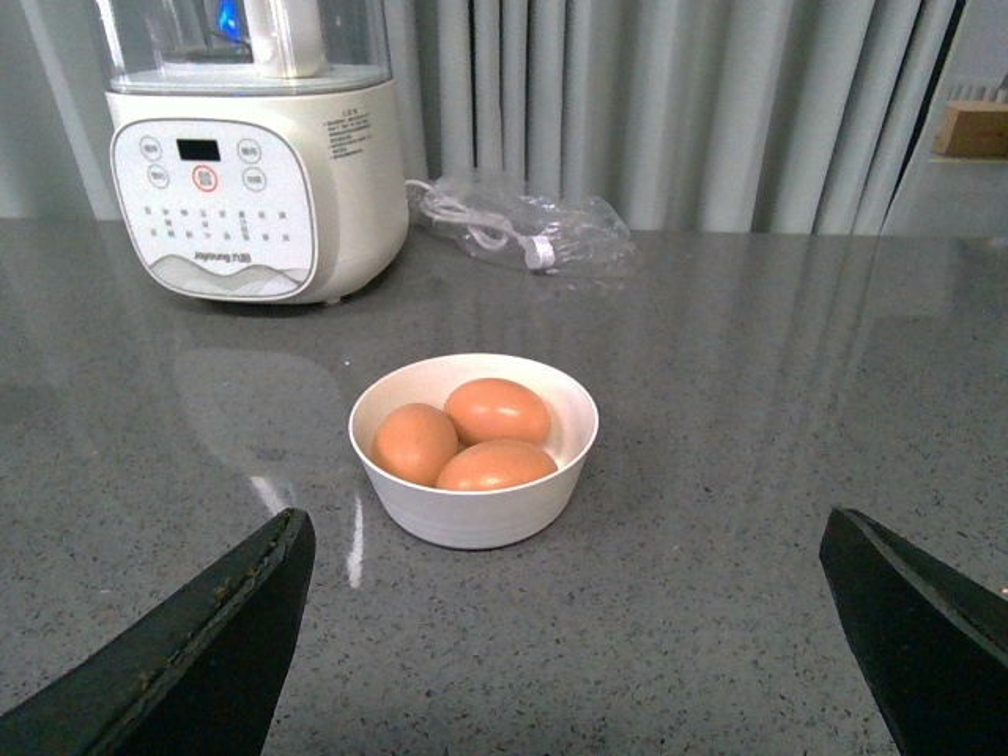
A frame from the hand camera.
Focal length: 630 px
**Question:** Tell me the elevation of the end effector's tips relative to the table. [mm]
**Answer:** The drop is 143 mm.

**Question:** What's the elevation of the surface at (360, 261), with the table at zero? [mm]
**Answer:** It's 42 mm up.

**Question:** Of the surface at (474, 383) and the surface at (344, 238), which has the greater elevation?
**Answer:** It's the surface at (344, 238).

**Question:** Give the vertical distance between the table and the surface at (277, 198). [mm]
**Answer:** It's 102 mm up.

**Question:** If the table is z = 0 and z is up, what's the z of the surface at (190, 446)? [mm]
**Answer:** Its height is 0 mm.

